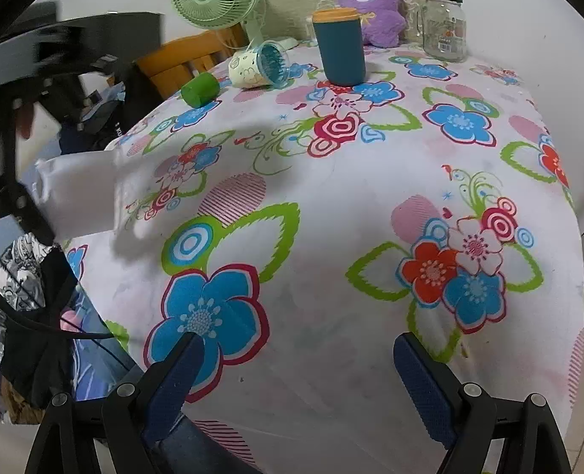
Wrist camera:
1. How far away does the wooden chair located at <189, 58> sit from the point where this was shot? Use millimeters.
727 mm
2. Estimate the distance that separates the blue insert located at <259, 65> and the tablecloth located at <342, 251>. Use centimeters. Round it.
30 cm
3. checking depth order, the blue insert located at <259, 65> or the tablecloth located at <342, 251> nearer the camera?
the tablecloth
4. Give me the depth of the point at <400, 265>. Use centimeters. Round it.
14 cm
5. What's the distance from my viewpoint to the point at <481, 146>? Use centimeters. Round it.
18 cm
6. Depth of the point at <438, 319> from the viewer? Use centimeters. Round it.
11 cm
